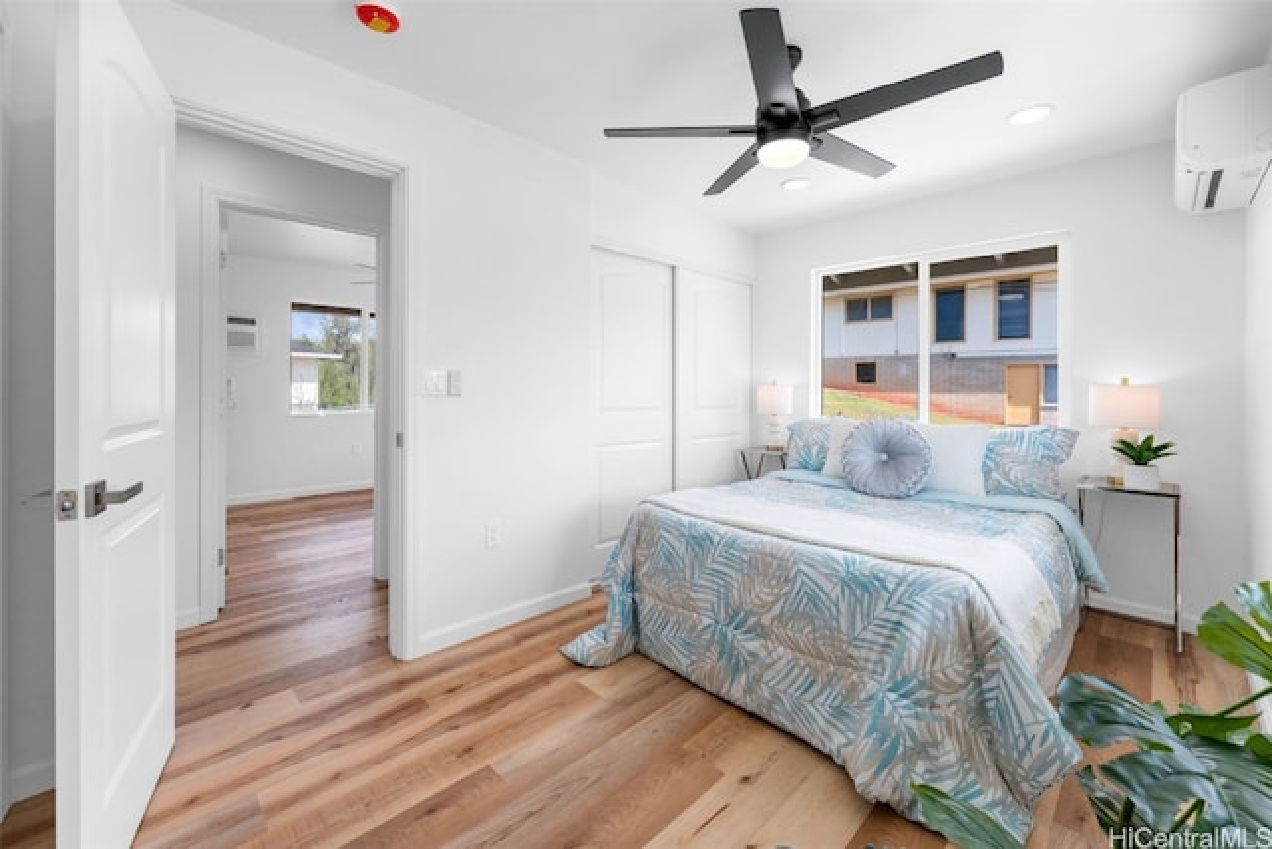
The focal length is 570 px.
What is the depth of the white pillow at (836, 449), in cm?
332.2
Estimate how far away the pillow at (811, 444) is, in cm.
355.3
